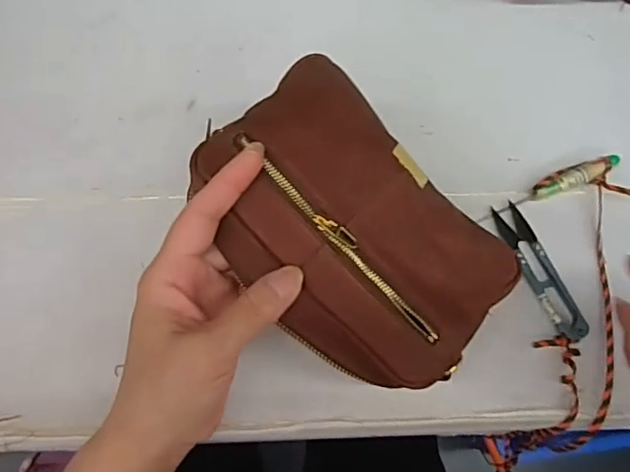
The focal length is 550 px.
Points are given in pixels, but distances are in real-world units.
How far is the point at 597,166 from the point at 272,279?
261mm

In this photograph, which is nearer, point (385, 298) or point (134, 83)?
point (385, 298)

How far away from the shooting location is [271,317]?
0.271 meters

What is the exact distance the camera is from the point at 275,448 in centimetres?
58.4

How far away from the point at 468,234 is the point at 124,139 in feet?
0.810

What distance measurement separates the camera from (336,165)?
0.296 m

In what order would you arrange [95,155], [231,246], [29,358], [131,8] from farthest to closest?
[131,8], [95,155], [29,358], [231,246]

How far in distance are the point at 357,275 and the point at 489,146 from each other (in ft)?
0.612

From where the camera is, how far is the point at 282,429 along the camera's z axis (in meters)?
0.330

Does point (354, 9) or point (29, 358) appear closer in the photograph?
point (29, 358)

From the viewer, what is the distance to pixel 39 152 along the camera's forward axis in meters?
0.390

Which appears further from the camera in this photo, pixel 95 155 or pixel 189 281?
pixel 95 155

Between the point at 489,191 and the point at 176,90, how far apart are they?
0.241m

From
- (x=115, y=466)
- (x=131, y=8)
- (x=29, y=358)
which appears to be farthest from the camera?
(x=131, y=8)

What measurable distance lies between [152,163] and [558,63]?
0.338 metres

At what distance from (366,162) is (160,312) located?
0.133m

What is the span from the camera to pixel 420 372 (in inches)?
11.46

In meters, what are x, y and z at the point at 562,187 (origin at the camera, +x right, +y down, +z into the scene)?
(0.176, -0.034, 0.393)

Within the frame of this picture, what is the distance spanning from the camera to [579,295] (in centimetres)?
37.2

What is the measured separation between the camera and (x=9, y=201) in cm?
37.4

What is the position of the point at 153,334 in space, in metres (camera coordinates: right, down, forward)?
(-0.077, 0.047, 0.262)

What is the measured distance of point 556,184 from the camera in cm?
39.3

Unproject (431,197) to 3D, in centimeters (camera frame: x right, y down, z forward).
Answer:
(6.6, -2.2, 31.3)
